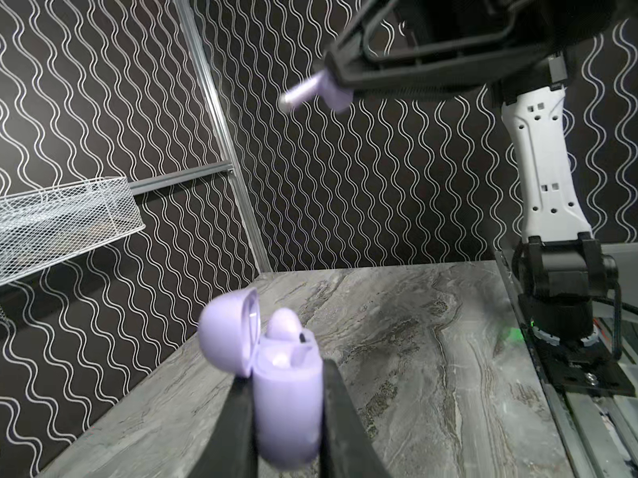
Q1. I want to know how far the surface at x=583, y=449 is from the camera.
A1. About 32.1 cm.

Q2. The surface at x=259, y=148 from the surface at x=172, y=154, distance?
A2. ~27.5 cm

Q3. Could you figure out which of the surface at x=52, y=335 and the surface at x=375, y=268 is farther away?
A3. The more distant is the surface at x=375, y=268.

